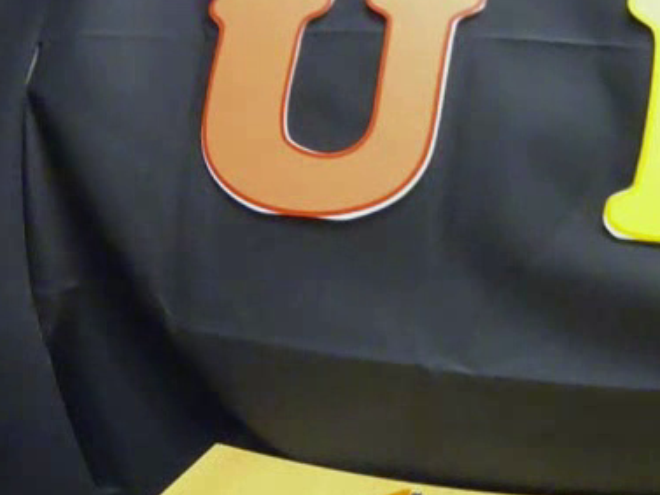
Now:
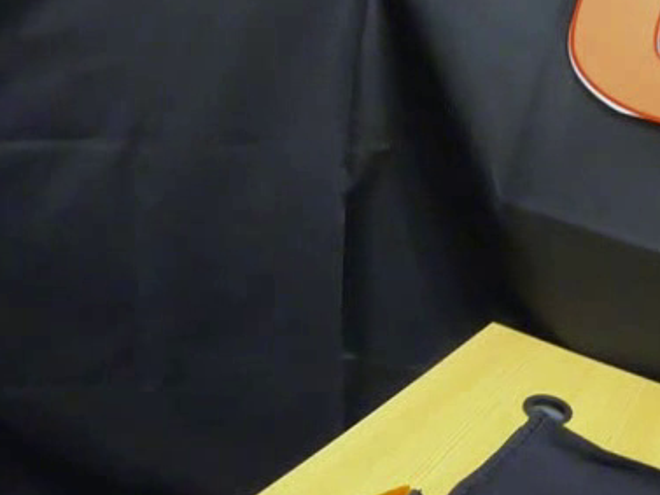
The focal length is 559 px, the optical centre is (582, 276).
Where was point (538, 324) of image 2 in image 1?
[256, 438]
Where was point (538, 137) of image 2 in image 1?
[191, 249]
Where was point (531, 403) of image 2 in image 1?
out of view
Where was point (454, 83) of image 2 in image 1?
[110, 204]
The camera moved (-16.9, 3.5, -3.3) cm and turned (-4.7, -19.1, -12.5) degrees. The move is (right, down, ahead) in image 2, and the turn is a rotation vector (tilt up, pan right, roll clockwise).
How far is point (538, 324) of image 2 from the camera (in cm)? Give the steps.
Same point in image 1: (256, 438)
Lens distortion: too large to triangulate
Depth ≈ 75.0 cm
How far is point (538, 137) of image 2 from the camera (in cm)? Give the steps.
Same point in image 1: (191, 249)
Lens distortion: too large to triangulate
Depth ≈ 65.1 cm
